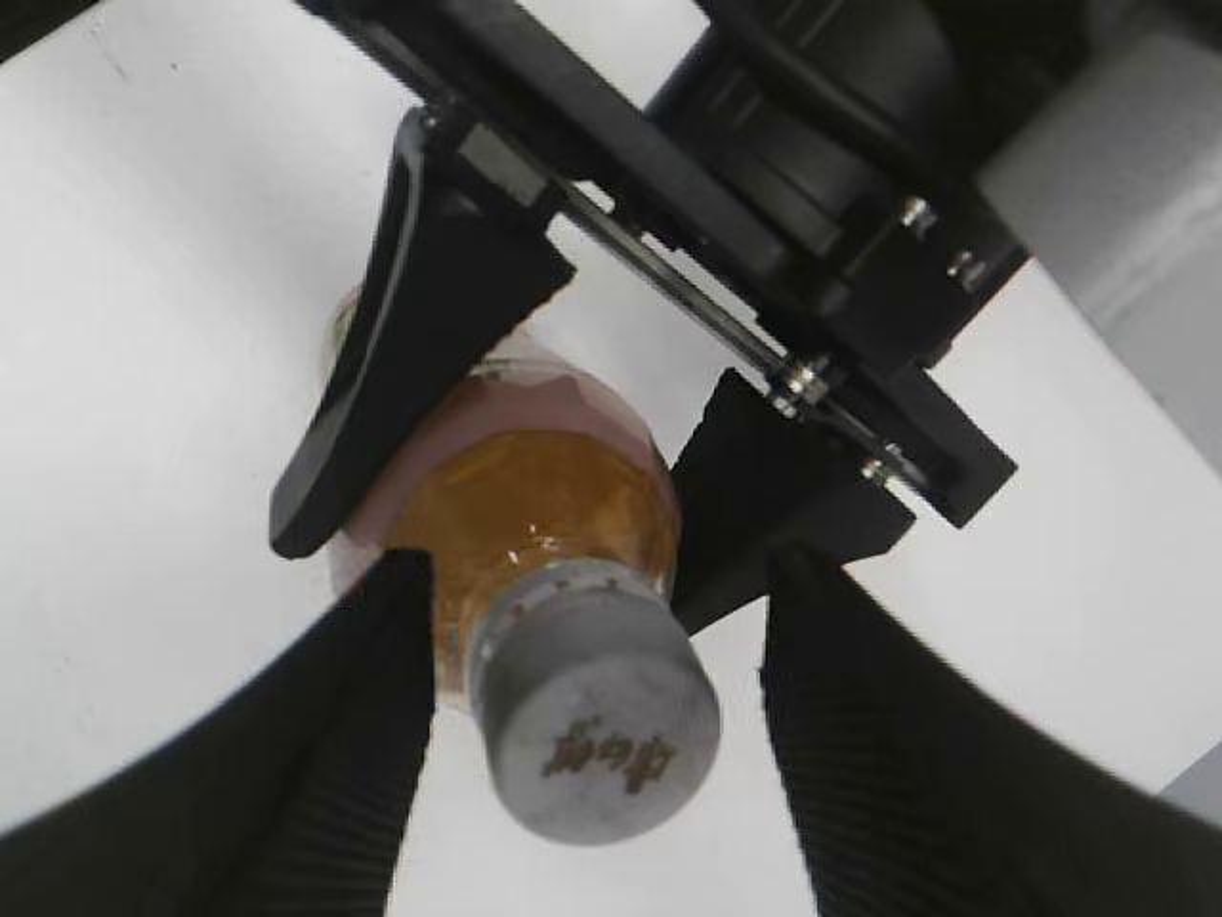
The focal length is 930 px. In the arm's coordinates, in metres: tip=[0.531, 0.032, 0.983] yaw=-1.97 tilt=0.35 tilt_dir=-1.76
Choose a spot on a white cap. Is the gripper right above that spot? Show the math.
White cap: at (596, 734)
Spot straight below the gripper: (606, 619)
Error right in the image ≈ -0.005 m
Error up in the image ≈ -0.010 m
Image right, in the arm's axes = (cos(yaw), sin(yaw)) = (cos(-1.97), sin(-1.97)) = (-0.389, -0.921)
Image up, in the arm's axes = (-sin(yaw), cos(yaw)) = (0.921, -0.389)
Move = error right * image right + error up * image up = -0.005 * (-0.389, -0.921) + (-0.010) * (0.921, -0.389) = (-0.007, 0.008) m
Goal = tip + move = (0.531, 0.032) + (-0.007, 0.008) = (0.524, 0.040) m
Length of the move = sqrt((-0.007)^2 + 0.008^2) = 0.011 m
Lined up (within 0.02 m)? 0.011 < 0.02, so yes
